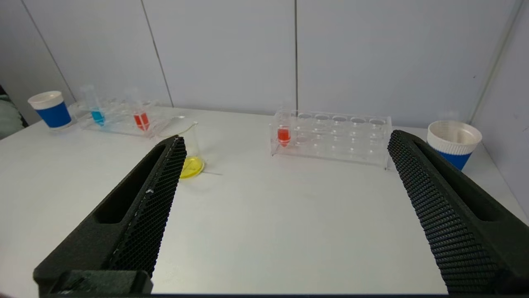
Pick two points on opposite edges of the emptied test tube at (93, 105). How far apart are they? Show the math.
Actual size ≈ 11.1 cm
Endpoints: (85, 85), (102, 126)
Size in pixels = √((102 − 85)² + (126 − 85)²) = 44 px
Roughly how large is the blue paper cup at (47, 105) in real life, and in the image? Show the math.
Actual size ≈ 10.9 cm
Endpoints: (43, 92), (56, 129)
Size in pixels = √((56 − 43)² + (129 − 92)²) = 39 px
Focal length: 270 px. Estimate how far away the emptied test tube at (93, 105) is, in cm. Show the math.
Depth = focal length × actual size / size in pixels = 270 × 11.1 / 44 = 68.1 cm
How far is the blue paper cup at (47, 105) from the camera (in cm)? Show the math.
Depth = focal length × actual size / size in pixels = 270 × 10.9 / 39 = 75.5 cm
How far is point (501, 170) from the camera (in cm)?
48.2
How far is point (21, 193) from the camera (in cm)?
54.0
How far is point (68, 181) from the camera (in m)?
0.562
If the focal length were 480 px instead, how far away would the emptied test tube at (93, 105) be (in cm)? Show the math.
Depth = focal length × actual size / size in pixels = 480 × 11.1 / 44 = 121.1 cm
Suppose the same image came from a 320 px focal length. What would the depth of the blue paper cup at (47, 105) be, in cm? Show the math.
Depth = focal length × actual size / size in pixels = 320 × 10.9 / 39 = 89.4 cm
